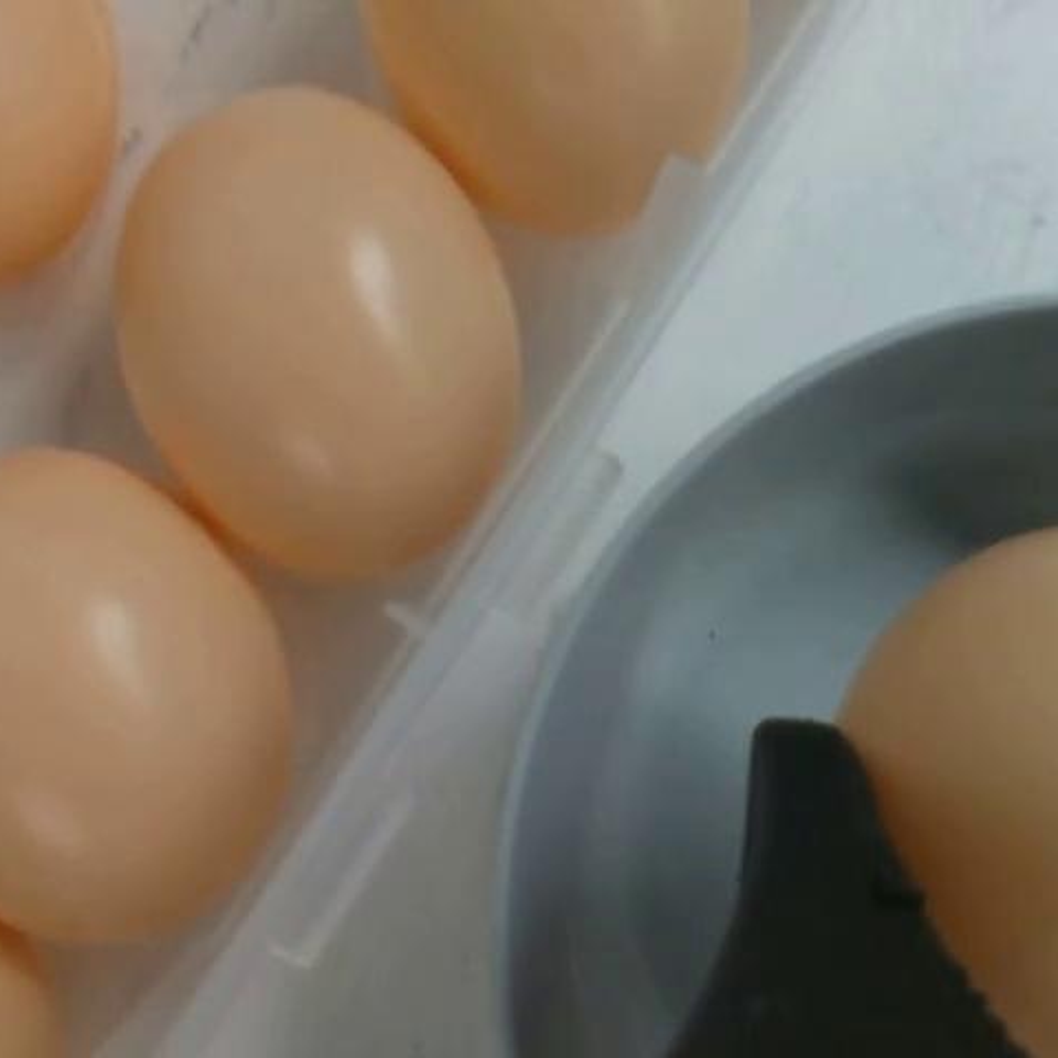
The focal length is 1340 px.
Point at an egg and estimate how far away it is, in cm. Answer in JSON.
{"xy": [87, 739], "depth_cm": 13.7}
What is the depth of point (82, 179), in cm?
16.1
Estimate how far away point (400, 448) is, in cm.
14.2
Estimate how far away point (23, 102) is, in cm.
15.1
